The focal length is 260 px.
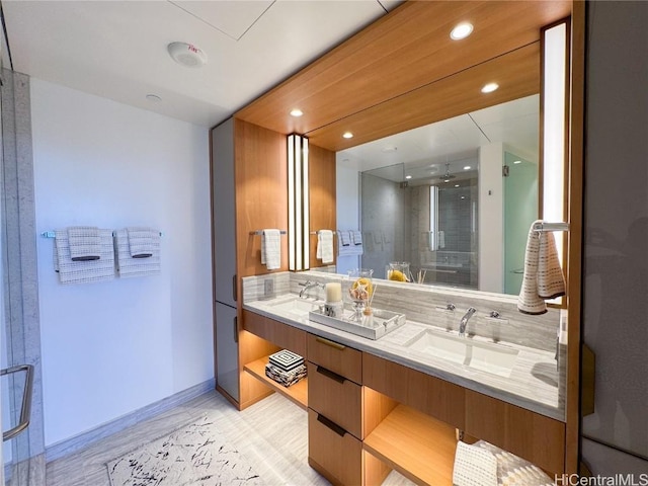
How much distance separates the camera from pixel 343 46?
1253 millimetres

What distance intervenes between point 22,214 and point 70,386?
1136mm

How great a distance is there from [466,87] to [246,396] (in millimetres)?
2706

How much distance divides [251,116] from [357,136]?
85 cm

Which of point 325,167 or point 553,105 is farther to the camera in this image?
point 325,167

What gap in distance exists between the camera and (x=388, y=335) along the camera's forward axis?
1402 millimetres

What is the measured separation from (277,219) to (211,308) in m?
1.03

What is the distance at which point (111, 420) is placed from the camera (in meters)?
1.88

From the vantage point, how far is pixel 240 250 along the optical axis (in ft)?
6.93

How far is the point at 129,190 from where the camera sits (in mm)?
1930

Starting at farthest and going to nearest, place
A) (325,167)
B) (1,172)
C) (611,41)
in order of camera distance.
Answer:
(325,167) → (1,172) → (611,41)

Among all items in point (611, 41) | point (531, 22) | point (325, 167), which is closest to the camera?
point (611, 41)

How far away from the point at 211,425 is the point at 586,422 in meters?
2.22

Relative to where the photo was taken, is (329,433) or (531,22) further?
(329,433)

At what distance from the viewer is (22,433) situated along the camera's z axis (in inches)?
59.5

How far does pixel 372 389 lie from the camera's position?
129 centimetres

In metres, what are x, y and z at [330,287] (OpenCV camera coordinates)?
(0.04, 0.29, 1.68)

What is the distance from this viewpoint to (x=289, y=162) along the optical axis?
2402mm

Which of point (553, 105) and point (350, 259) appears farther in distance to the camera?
point (350, 259)

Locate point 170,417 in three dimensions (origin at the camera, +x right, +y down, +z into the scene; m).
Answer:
(-1.22, 1.39, 2.06)

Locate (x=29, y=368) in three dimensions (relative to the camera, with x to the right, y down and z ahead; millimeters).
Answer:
(-1135, 482, 998)

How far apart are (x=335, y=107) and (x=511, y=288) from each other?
5.16ft

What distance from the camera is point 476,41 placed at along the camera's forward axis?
1161 millimetres
